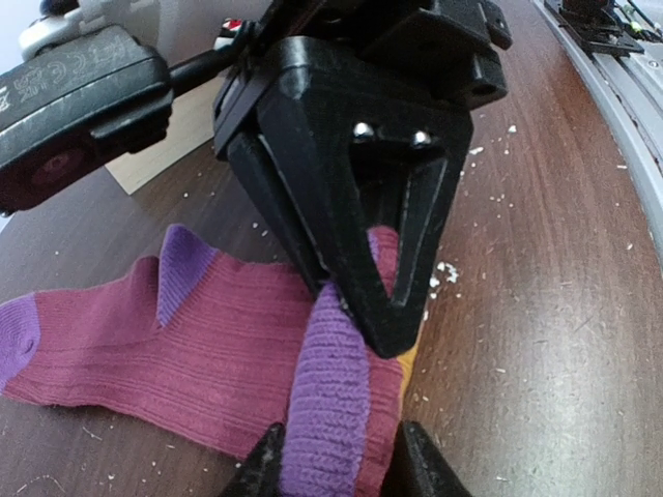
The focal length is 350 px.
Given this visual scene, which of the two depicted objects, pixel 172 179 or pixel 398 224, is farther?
pixel 172 179

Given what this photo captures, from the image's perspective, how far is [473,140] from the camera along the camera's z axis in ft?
0.595

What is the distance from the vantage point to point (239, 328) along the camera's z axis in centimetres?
13.5

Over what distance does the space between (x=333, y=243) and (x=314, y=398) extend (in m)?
0.038

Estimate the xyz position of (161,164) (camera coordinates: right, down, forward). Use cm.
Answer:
(-14.9, -7.8, 25.5)

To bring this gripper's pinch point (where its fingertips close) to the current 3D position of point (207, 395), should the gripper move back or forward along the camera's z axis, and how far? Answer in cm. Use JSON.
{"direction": "forward", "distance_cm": 2.7}

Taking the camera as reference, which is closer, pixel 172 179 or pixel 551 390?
pixel 551 390

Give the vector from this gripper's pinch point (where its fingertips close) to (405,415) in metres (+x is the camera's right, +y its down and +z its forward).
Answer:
(0.020, -0.001, 0.012)

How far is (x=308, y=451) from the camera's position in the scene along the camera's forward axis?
0.071 meters

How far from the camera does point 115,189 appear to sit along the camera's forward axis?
10.62 inches

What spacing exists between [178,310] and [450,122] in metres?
0.133

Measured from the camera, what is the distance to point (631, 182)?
0.442 feet

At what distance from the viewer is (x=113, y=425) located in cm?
12.6

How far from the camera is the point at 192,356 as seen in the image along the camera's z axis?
0.431 ft

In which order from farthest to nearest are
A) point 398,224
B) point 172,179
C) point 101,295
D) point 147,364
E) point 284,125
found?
point 172,179 > point 101,295 > point 147,364 > point 398,224 > point 284,125

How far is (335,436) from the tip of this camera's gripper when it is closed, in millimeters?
24

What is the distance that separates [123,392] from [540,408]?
0.543ft

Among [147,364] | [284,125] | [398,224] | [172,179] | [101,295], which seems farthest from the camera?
[172,179]

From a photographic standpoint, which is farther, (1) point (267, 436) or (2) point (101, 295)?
(2) point (101, 295)

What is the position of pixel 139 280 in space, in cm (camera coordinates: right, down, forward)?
(-10.4, 1.1, 15.9)

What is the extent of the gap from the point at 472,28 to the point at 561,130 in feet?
0.458

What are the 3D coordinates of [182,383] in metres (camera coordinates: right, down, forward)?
(-0.064, 0.051, 0.125)

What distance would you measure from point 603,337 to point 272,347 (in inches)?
4.90

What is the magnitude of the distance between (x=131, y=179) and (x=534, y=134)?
0.967 feet

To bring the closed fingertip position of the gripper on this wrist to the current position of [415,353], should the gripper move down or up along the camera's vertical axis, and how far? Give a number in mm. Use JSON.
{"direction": "up", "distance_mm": 19}

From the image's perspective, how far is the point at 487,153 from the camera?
172mm

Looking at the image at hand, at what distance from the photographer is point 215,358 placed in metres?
0.129
